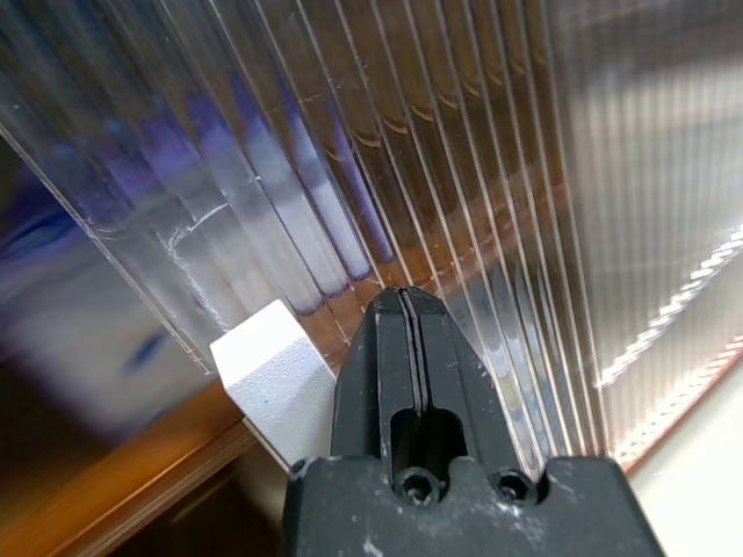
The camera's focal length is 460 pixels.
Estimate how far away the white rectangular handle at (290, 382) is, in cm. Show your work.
Physical size ≈ 1.9 cm
Edges: (245, 413), (324, 360)
Apparent size = √((324 − 245)² + (413 − 360)²) = 95 px
Distance = focal length × physical size ÷ apparent size = 460 × 1.9 ÷ 95 = 9.2 cm
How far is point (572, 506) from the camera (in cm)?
5.9
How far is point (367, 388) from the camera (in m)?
0.074
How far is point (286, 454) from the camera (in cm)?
9.4
